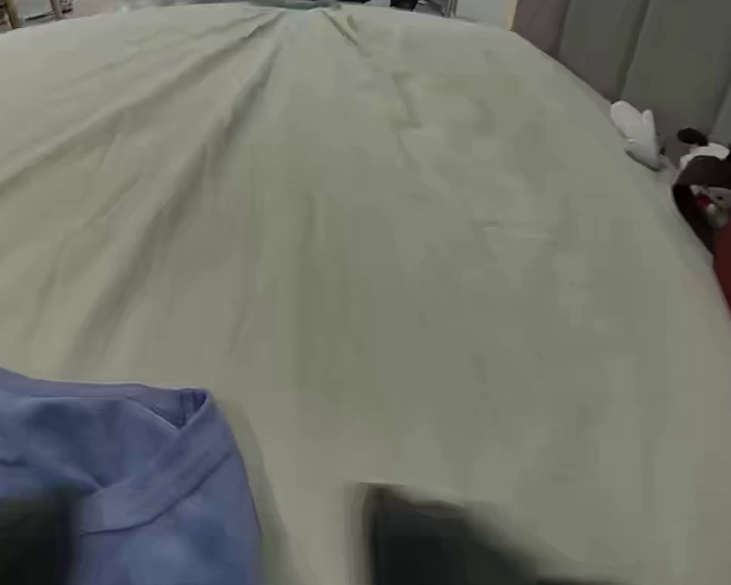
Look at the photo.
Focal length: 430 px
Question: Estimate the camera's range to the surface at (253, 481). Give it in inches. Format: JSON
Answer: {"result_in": 5.8}

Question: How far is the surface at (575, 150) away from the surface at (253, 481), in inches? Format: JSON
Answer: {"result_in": 15.9}

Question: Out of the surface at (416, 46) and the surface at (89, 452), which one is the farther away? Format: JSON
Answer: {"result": "surface at (416, 46)"}

